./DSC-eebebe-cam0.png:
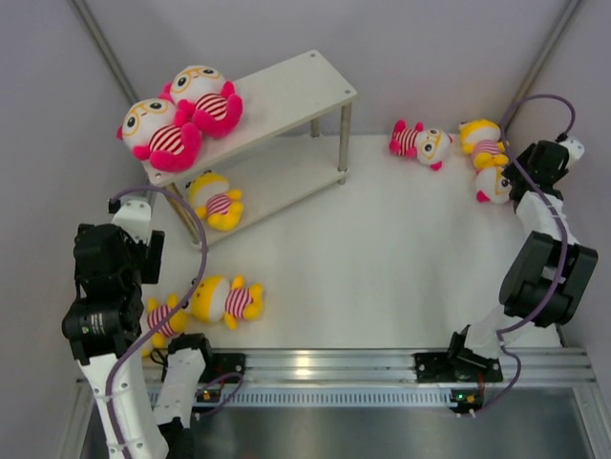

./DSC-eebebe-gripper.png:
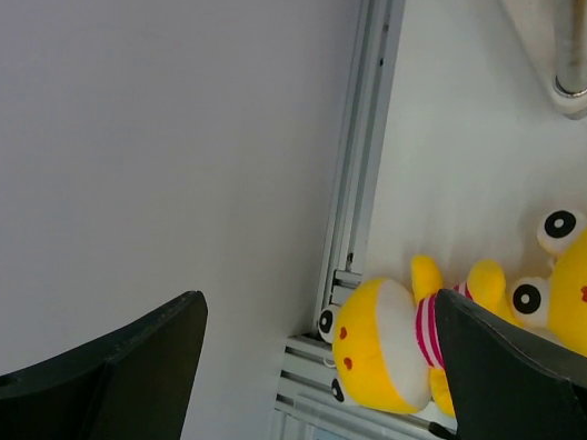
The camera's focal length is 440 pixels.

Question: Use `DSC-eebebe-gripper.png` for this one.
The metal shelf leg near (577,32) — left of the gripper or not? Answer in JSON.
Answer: {"value": false}

